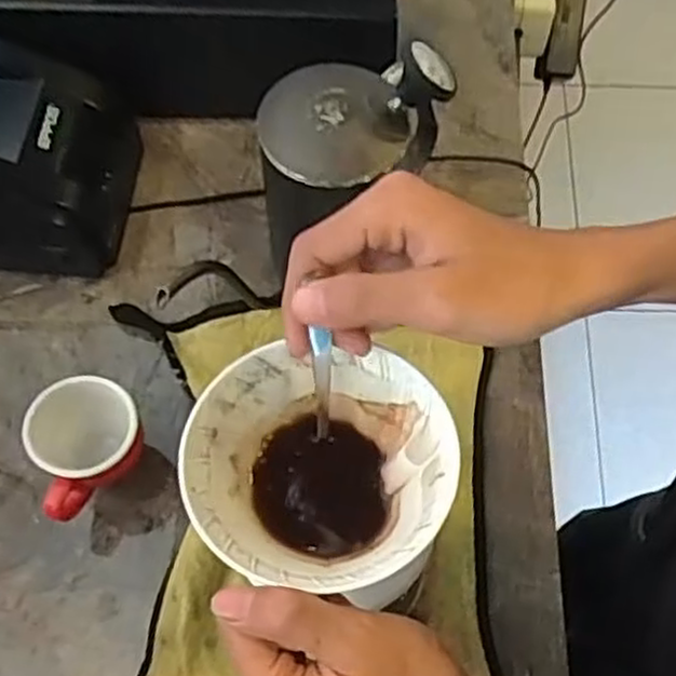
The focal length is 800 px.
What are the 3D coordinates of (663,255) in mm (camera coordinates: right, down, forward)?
(133, -33, 325)

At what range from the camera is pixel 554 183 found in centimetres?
141.3

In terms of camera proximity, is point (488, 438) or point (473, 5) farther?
point (473, 5)

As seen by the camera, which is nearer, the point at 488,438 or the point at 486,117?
the point at 488,438

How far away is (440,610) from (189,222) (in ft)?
1.108

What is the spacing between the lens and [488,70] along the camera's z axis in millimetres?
697

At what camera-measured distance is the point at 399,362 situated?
0.353 metres

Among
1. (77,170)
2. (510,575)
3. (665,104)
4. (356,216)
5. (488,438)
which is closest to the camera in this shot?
(356,216)

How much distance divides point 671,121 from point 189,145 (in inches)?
62.80

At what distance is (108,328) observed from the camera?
0.583 m

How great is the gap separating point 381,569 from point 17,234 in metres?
0.378

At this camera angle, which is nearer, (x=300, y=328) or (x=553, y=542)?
(x=300, y=328)

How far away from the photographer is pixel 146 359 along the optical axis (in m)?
0.572

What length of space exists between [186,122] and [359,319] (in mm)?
398

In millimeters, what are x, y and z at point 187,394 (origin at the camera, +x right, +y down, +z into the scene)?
(-99, 41, 550)

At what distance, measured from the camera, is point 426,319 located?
312 mm

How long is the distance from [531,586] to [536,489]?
2.66 inches

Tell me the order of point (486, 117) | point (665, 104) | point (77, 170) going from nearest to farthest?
point (77, 170) → point (486, 117) → point (665, 104)

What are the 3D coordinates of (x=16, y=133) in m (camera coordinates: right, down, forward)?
(-0.213, -0.132, 0.596)

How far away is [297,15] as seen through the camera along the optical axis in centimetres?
59.3

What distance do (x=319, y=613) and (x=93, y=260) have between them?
368mm

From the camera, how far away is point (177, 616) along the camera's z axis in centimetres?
46.8

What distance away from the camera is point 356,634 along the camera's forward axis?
293 millimetres
